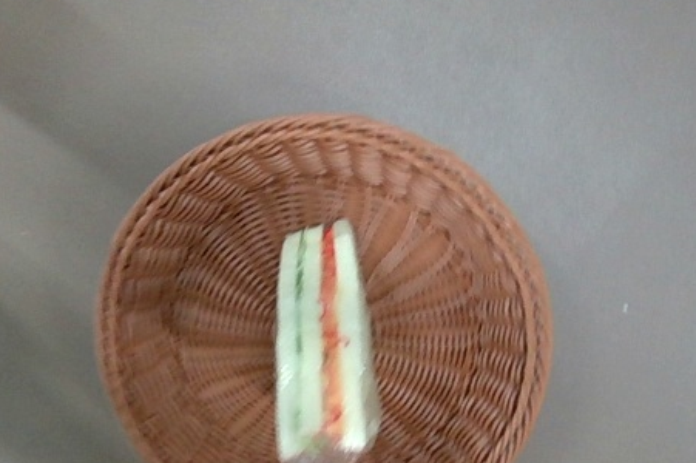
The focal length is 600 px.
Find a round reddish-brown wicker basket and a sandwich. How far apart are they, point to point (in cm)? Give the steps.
Round reddish-brown wicker basket: pixel (179, 329), depth ~ 43.1 cm
Sandwich: pixel (327, 352), depth ~ 33.8 cm
Difference across the image ~ 10.8 cm
Depth difference = 43.1 - 33.8 = 9.3 cm
Straight-line distance = sqrt(difference across the image**2 + depth difference**2) = sqrt(10.8**2 + 9.3**2) = 14.3 cm
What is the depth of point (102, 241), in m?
0.431
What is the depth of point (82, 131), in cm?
41.3
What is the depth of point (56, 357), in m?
0.458
